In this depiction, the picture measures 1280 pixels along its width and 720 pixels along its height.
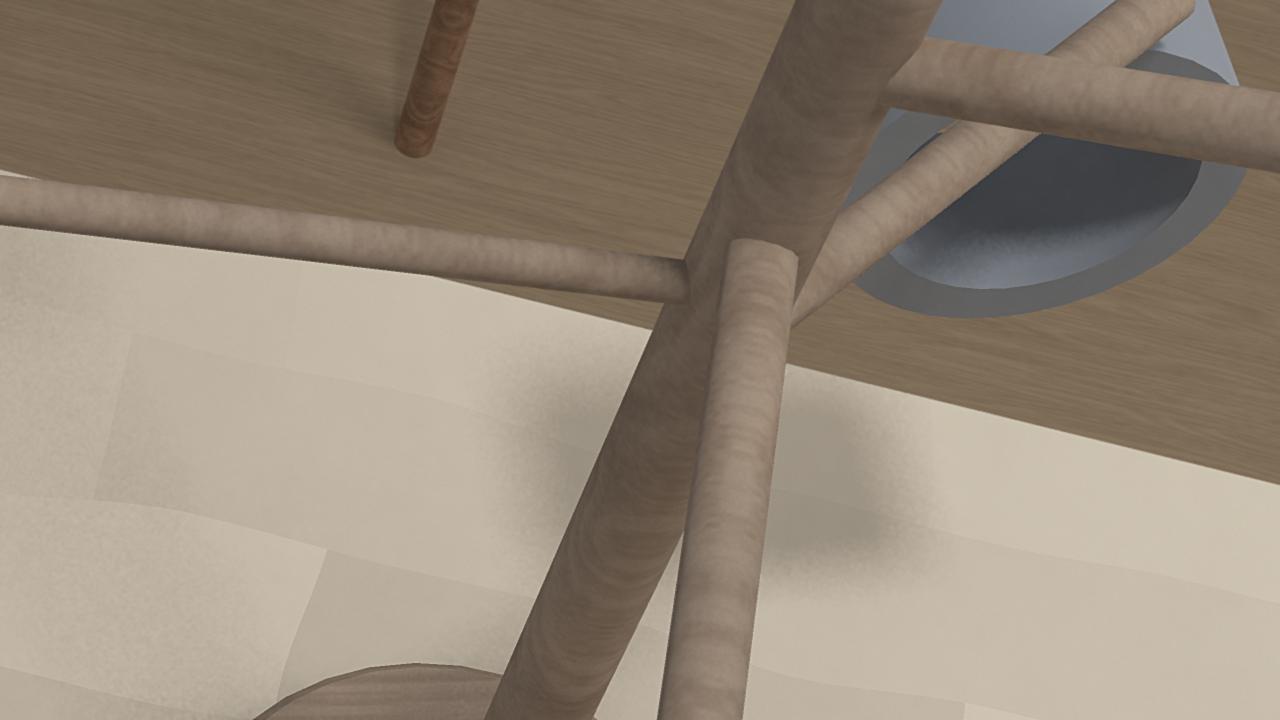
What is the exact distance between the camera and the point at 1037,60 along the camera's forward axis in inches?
20.44

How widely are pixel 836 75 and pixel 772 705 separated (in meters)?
0.37

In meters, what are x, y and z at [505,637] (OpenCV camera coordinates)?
(-0.037, 0.076, 0.858)

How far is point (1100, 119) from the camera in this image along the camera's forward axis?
1.681 ft

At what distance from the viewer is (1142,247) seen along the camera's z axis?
743mm

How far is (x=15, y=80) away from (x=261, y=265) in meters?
1.29

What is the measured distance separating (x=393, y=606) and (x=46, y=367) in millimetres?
119

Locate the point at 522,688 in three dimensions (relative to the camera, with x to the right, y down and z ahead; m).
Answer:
(-0.026, 0.073, 0.692)

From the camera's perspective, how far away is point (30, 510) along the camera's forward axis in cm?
84.3

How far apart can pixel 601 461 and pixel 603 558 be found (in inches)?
0.95

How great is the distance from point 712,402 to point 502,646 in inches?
13.05

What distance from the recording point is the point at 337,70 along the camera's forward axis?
2233mm

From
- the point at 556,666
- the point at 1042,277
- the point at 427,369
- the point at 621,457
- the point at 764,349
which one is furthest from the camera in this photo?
the point at 427,369

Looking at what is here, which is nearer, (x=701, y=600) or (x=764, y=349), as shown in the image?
(x=701, y=600)

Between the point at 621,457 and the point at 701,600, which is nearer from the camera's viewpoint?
the point at 701,600

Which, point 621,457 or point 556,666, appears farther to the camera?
point 556,666

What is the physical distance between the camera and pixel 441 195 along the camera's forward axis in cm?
219.0

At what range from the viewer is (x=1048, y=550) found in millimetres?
923

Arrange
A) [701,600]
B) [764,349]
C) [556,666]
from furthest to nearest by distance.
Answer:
[556,666] > [764,349] > [701,600]

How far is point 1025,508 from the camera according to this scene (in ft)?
3.05

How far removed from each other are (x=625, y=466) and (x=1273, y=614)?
367 mm

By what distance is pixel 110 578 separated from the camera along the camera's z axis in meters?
0.84

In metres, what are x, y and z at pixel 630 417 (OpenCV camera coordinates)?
(-0.002, 0.011, 0.614)
